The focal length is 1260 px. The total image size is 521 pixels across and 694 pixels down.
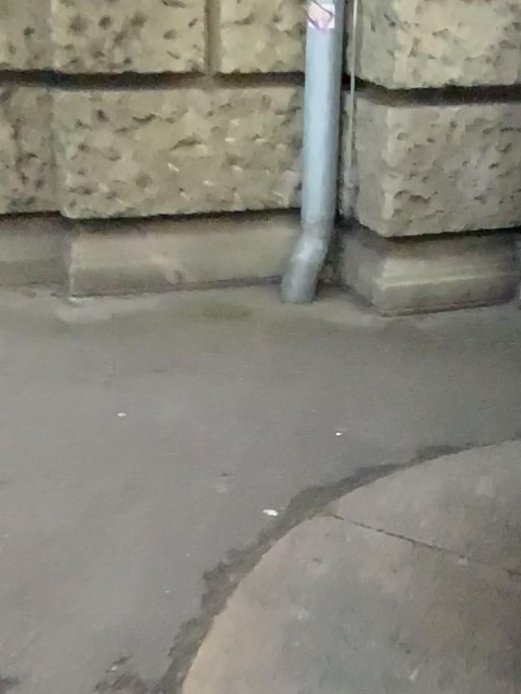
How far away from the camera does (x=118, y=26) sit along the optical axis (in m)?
4.59

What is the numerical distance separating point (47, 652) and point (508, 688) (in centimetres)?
93

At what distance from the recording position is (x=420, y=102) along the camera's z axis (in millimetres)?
4484

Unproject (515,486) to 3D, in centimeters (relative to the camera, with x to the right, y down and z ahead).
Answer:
(67, 37, 324)

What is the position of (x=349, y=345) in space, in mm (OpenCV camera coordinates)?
(303, -5, 4283)

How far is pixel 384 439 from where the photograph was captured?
352 cm

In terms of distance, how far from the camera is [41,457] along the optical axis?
342 centimetres

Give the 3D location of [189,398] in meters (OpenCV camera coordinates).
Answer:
(-0.21, 0.16, 3.82)

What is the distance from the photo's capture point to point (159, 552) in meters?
2.91

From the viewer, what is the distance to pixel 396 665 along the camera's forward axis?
2459 millimetres

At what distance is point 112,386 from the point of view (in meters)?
3.91

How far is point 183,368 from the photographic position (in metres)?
4.06

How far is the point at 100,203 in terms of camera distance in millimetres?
4801
